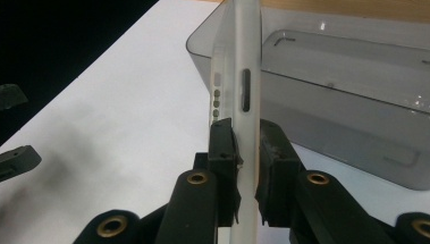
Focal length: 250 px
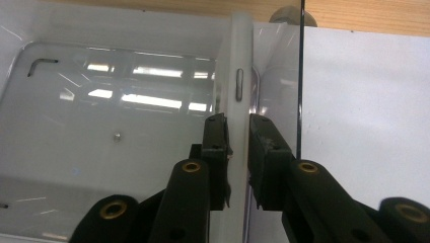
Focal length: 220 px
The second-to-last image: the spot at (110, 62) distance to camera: 0.441 metres
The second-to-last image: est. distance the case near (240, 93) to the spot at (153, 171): 0.224 metres
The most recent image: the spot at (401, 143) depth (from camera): 0.180 metres
